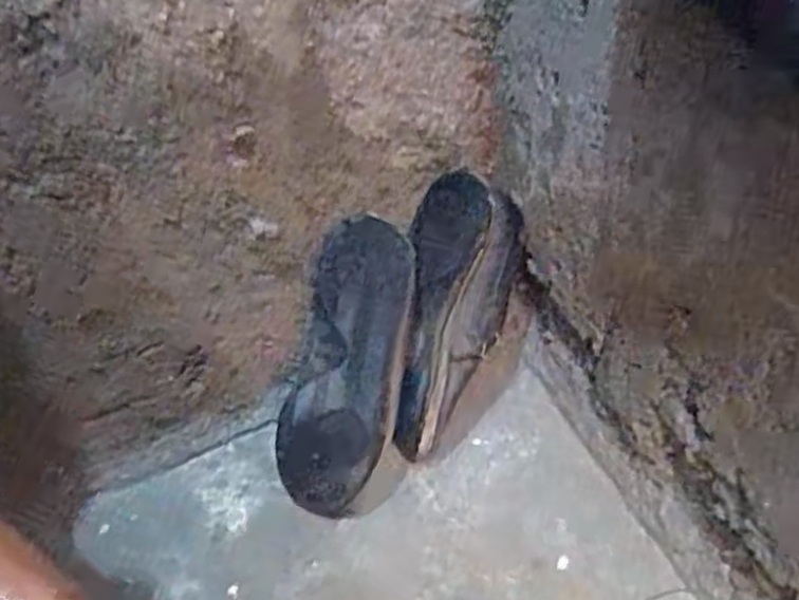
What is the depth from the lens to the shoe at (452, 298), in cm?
78.8
